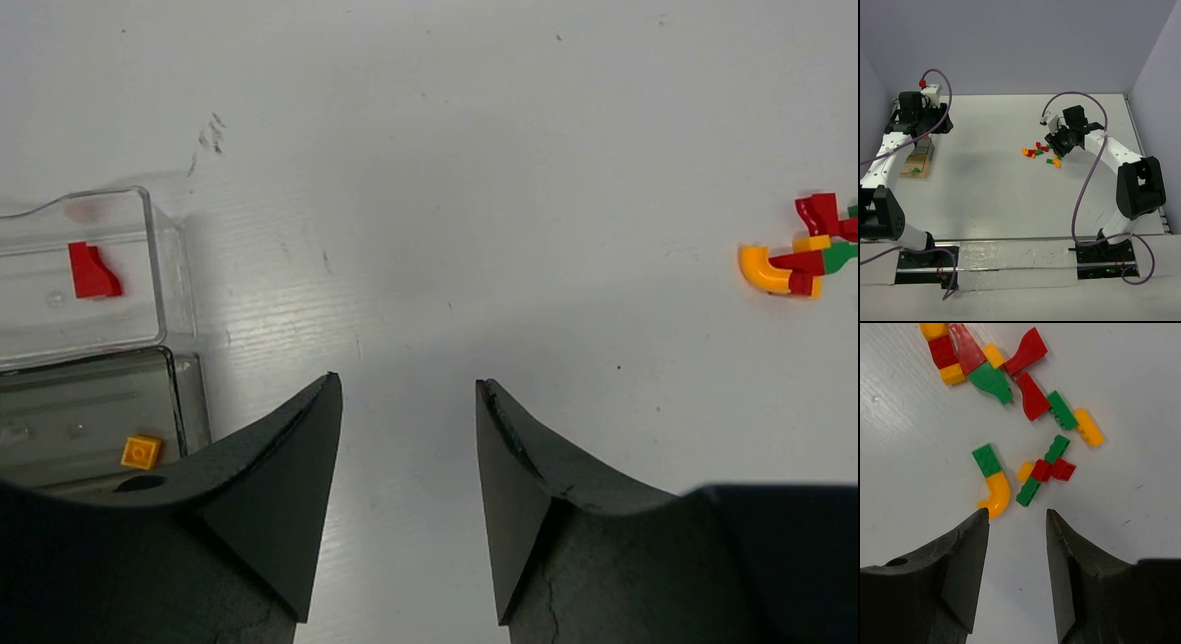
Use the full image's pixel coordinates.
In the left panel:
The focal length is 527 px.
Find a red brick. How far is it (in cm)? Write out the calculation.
Pixel: (93, 270)
Opposite edges: (92, 246), (100, 298)
Size in the image = sqrt((100 - 92)^2 + (298 - 246)^2) = 53 px
Actual size ≈ 3.2 cm
Distance = focal length * actual size / size in the image = 527 * 3.2 / 53 = 31.8 cm
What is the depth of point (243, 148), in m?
0.331
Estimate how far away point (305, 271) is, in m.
0.333
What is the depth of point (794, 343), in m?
0.383
